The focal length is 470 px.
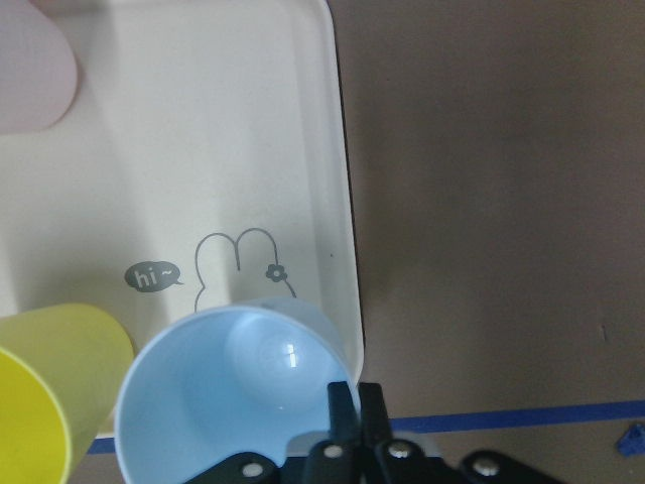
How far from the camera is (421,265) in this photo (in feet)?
0.783

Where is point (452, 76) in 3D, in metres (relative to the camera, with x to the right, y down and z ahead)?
(0.061, -0.080, 0.223)

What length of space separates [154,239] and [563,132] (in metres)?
0.209

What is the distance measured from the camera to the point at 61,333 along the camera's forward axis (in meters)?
0.192

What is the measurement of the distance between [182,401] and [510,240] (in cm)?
17.1

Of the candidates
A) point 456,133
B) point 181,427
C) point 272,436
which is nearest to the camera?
point 181,427

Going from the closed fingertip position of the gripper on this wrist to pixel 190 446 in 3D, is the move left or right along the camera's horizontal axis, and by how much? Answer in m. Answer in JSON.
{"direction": "left", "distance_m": 0.064}

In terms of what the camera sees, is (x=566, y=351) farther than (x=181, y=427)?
Yes

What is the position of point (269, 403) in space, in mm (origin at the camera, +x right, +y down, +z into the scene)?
(-26, 74, 215)

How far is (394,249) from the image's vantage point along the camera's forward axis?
237mm

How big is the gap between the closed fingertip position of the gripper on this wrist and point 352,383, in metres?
0.017

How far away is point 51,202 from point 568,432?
29.6cm

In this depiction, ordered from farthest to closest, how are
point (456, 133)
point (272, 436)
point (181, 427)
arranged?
1. point (456, 133)
2. point (272, 436)
3. point (181, 427)

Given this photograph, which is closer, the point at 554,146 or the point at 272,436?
the point at 272,436

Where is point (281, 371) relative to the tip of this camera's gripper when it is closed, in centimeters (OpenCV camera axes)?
(-3.2, 0.1, 5.5)

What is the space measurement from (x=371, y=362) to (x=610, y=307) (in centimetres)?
12.7

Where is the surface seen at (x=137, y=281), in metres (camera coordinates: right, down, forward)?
(-0.096, 0.019, 0.238)

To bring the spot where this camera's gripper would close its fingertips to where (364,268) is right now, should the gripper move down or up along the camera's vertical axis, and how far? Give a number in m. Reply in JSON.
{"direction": "up", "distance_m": 0.045}

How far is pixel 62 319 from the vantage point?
0.674ft

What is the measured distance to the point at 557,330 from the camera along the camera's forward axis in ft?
0.800

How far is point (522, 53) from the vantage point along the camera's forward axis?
0.727 feet

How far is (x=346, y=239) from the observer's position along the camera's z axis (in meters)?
0.233

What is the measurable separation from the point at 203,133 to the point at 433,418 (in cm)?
19.1

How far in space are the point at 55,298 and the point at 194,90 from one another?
0.128 metres

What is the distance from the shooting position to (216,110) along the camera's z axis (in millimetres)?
225

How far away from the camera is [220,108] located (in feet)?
0.736
